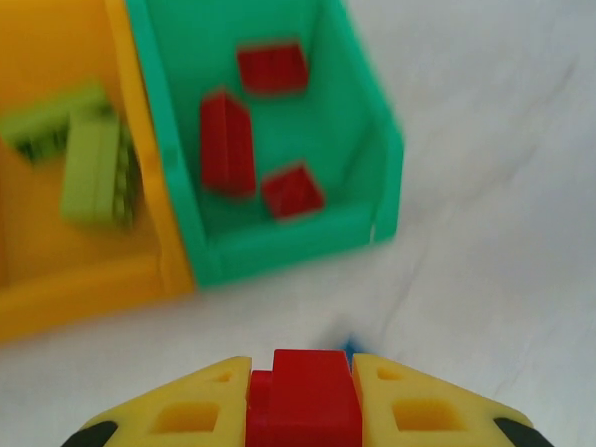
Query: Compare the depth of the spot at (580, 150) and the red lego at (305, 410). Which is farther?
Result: spot at (580, 150)
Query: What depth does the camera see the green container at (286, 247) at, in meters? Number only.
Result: 0.220
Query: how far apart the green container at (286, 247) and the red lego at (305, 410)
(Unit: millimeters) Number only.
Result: 155
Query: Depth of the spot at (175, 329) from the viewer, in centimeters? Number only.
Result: 23.9
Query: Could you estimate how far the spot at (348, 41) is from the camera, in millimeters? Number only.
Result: 226
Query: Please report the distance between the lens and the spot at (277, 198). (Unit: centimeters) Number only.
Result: 24.6
